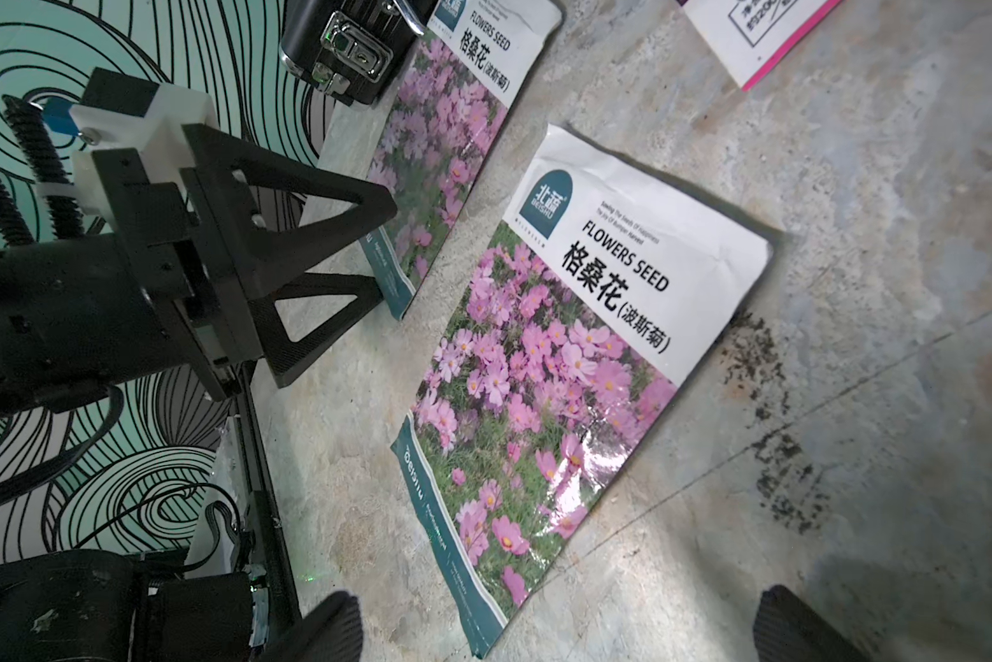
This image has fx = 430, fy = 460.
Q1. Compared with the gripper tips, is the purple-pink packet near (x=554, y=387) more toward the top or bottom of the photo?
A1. The purple-pink packet near (x=554, y=387) is nearer the top of the photo than the gripper tips.

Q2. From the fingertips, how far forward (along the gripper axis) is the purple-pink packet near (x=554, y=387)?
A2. That'd be 0.075 m.

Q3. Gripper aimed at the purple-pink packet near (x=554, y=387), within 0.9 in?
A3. Yes

